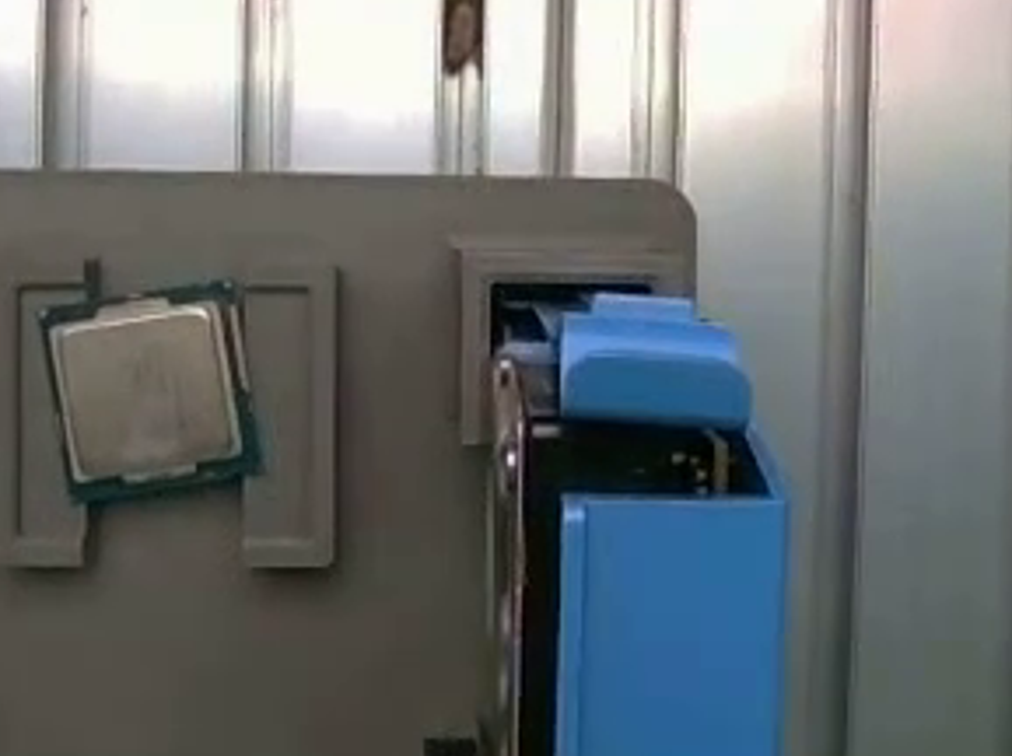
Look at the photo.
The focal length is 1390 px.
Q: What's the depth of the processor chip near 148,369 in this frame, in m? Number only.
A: 0.260
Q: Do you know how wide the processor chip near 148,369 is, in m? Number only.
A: 0.036
